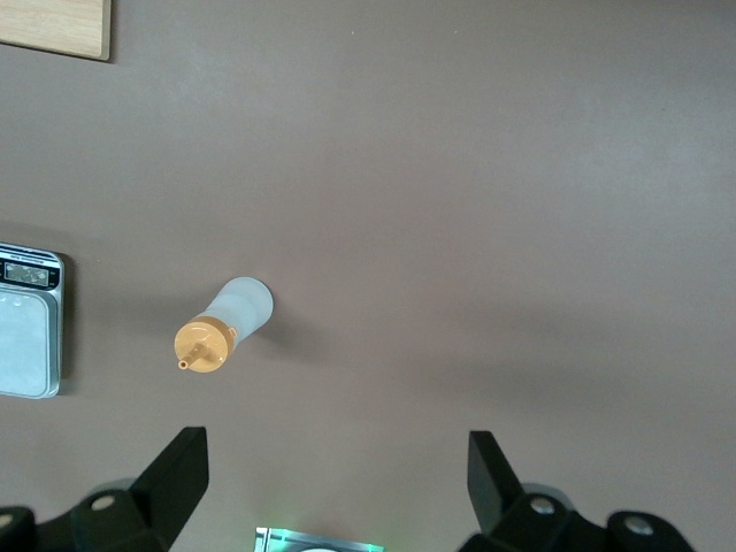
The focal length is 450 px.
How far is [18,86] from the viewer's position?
1.736 ft

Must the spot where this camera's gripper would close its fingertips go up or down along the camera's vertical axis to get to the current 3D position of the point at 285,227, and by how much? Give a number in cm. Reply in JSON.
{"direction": "up", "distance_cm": 12.4}

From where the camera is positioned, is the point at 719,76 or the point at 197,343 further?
the point at 719,76

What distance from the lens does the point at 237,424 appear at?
0.628 m

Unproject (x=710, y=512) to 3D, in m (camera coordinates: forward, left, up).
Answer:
(0.647, -0.497, -0.343)

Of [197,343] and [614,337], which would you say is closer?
[197,343]

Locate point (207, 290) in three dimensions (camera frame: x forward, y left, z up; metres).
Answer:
(0.583, 0.214, -0.016)

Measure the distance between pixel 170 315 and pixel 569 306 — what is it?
528mm

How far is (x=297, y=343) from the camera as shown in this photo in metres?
0.598

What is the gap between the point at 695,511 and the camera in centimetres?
64.8

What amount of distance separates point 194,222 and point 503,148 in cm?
39.3

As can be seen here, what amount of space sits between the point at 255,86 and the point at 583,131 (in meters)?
0.395

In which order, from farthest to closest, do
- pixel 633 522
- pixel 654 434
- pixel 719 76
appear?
pixel 654 434 > pixel 719 76 > pixel 633 522

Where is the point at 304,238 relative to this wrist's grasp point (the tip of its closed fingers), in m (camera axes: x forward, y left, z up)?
(0.402, 0.074, 0.110)

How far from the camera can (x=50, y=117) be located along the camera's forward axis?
536mm

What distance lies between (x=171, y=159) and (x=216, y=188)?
6.4 centimetres

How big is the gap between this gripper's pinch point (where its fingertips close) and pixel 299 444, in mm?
510

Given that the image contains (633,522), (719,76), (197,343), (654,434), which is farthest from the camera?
(654,434)

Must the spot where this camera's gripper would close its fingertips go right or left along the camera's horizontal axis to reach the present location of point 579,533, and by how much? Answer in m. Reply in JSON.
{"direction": "right", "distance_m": 0.058}

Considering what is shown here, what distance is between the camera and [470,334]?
23.28 inches

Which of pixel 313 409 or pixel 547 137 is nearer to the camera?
pixel 547 137

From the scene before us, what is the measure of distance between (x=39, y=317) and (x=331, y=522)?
1.610 ft

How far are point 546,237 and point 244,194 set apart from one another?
0.383 meters

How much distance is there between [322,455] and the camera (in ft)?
2.089

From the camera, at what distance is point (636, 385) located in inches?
23.80

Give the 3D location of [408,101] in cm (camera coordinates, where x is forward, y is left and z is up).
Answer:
(52.6, -4.5, 20.9)

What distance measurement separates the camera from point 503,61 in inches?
20.26
